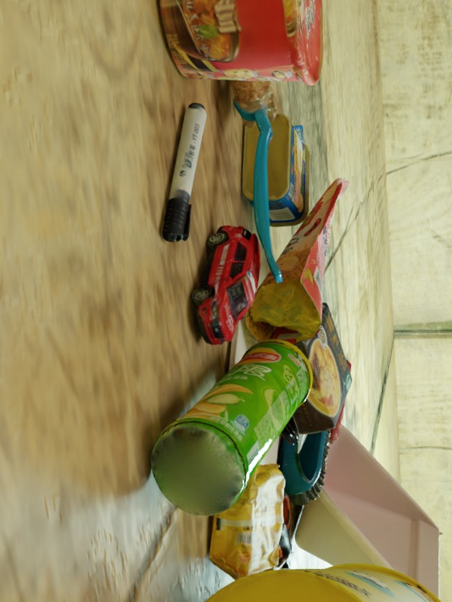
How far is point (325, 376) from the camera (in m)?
0.82
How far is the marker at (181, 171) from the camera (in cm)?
61.1
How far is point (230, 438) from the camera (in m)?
0.59
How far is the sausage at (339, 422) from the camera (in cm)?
109.9
